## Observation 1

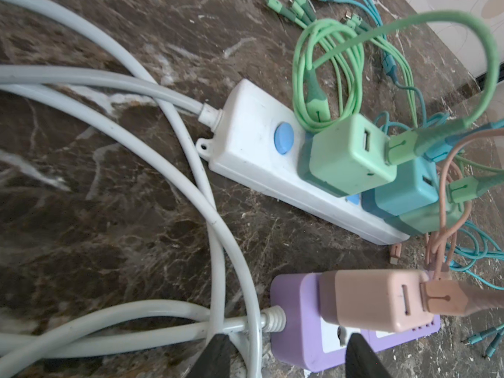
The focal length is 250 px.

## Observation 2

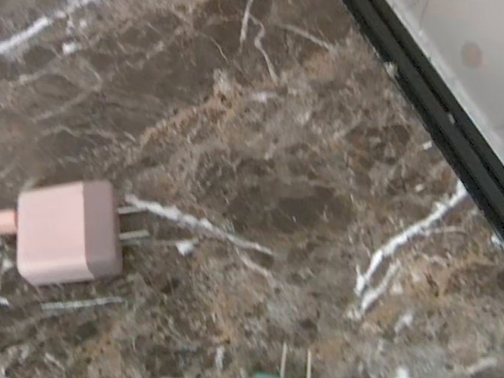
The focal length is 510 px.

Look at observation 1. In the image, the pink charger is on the right.
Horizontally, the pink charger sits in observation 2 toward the left.
